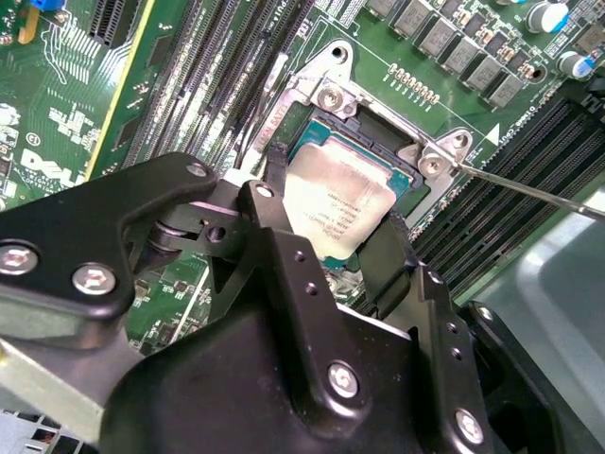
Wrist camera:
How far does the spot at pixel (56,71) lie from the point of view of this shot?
13.0 centimeters or so.
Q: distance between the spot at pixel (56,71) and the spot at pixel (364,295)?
Looks like 15.5 centimeters.
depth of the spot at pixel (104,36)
11.5 centimeters from the camera.
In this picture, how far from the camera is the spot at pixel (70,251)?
Looks like 6.4 centimeters.
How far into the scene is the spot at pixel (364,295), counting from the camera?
I'd estimate 18.2 centimeters.
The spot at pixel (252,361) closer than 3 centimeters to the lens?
nope
